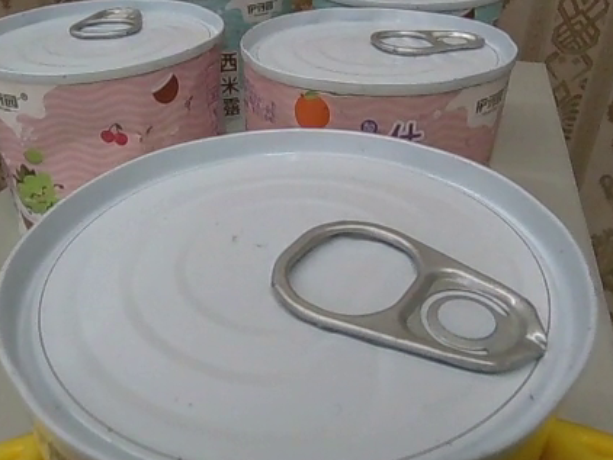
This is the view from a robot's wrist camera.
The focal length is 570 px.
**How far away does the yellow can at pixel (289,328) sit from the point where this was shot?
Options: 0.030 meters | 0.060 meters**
0.060 meters

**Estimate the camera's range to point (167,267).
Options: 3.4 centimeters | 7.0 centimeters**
7.0 centimeters

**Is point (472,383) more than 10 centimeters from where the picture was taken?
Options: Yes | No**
No

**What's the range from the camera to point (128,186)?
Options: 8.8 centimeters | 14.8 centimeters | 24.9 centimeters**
8.8 centimeters

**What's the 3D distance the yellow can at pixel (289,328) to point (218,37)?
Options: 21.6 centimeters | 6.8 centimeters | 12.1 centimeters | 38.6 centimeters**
12.1 centimeters

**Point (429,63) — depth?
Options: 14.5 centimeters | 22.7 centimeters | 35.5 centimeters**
14.5 centimeters

